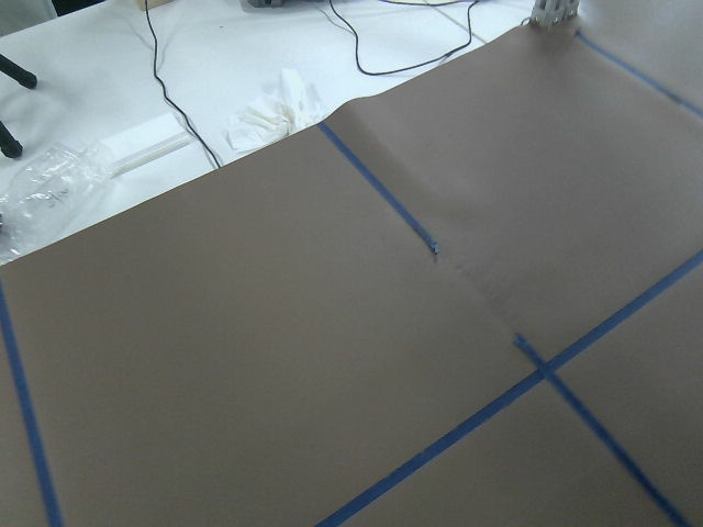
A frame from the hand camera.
- What depth would a depth sensor at the camera report for point column 673, row 347 in mm?
- Roughly 462 millimetres.
- point column 673, row 356 or point column 3, row 182 nearer to camera
- Should be point column 673, row 356.
- Is point column 604, row 209 nearer the camera than point column 409, row 415, or is it the reverse?
- Point column 409, row 415 is nearer the lens.
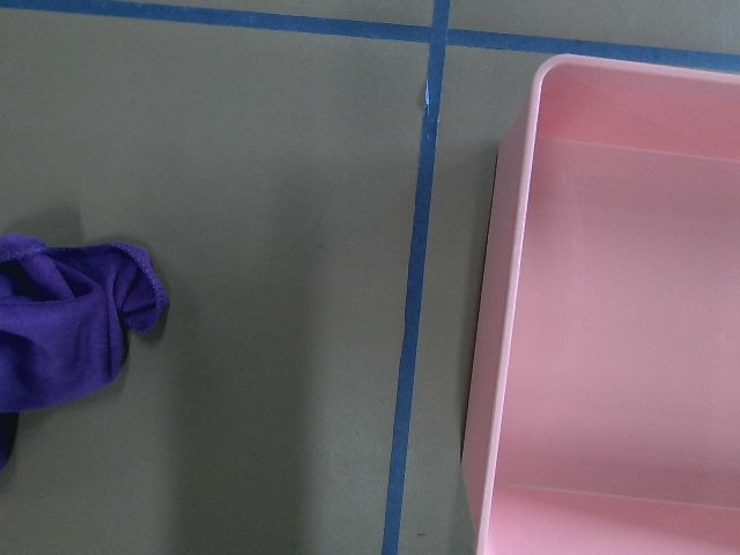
- What depth would a depth sensor at the camera report for point column 87, row 156 in mm?
- Roughly 342 millimetres.
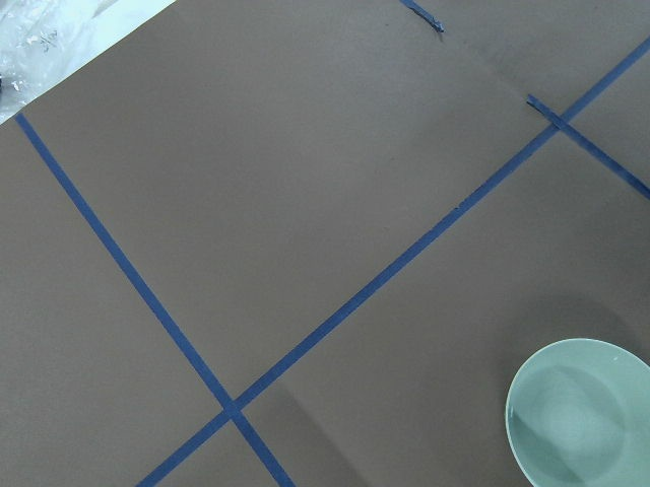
- What depth would a depth sensor at the camera report for point column 268, row 260 in mm?
- Roughly 431 millimetres.
